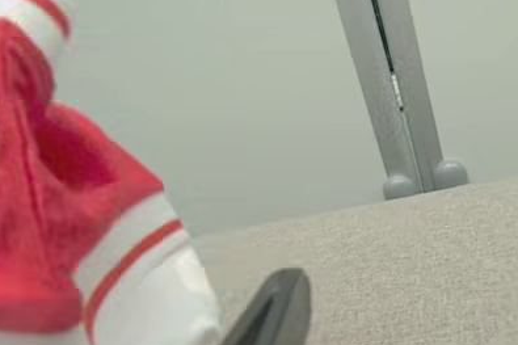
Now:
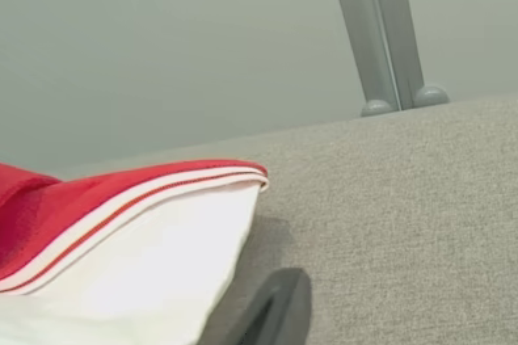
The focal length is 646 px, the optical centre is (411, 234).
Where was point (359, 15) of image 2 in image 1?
[380, 98]
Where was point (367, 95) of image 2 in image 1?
[389, 172]
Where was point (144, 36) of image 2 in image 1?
[178, 124]
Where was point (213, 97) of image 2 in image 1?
[242, 179]
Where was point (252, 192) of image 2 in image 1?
hidden
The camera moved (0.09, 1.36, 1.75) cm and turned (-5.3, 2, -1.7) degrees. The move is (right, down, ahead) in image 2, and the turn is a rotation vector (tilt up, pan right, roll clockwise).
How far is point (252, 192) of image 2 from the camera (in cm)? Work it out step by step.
Match in image 1: hidden, so can't triangulate
Estimated depth: about 28.0 cm
